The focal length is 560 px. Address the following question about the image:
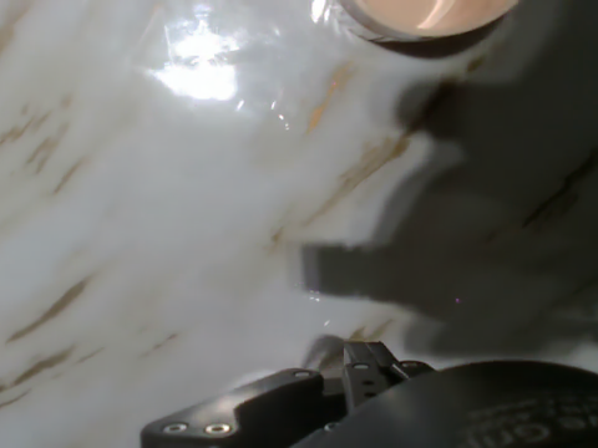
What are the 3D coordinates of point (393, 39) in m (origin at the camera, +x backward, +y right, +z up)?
(-0.301, 0.049, 0.098)

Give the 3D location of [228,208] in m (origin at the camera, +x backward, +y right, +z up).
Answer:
(-0.326, -0.041, 0.009)

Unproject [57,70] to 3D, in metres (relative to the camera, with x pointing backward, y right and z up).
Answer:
(-0.305, -0.132, 0.085)

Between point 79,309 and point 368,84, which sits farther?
point 79,309

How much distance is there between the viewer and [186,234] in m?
0.330

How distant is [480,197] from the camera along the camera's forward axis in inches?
12.81

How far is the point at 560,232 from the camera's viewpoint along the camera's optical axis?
0.330m

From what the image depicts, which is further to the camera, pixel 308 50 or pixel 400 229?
pixel 400 229

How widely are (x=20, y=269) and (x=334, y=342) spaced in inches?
7.72

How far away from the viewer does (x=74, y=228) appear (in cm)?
32.8

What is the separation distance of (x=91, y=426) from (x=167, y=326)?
0.290ft

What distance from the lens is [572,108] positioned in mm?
313

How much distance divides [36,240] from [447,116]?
248 mm

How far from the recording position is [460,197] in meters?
0.325

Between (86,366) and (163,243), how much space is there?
0.097m

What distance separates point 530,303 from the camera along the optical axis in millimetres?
341

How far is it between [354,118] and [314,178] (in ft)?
0.130

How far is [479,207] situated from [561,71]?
0.271ft

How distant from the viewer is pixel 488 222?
329mm

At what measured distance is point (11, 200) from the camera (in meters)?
0.324
